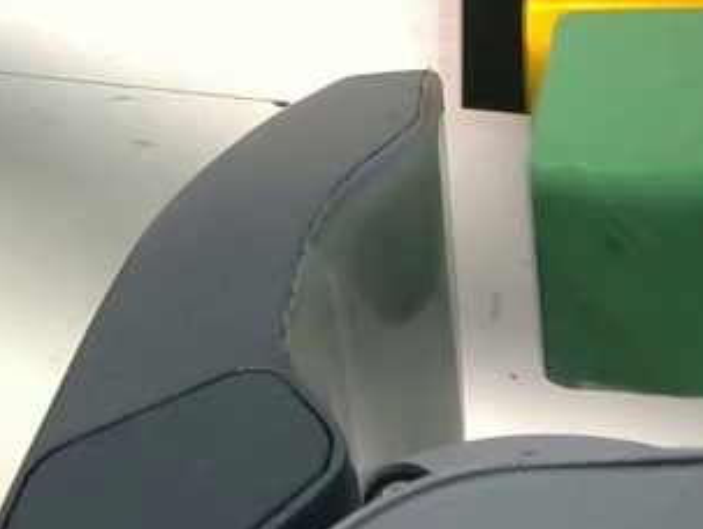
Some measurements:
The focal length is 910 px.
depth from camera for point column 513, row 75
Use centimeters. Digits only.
23.4
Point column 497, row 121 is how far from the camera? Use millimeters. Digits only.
245
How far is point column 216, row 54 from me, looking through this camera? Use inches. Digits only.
10.0
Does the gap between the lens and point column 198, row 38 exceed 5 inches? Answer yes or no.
Yes.
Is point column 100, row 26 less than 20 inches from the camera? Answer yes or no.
Yes.
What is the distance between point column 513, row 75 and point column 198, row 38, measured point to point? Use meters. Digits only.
0.089
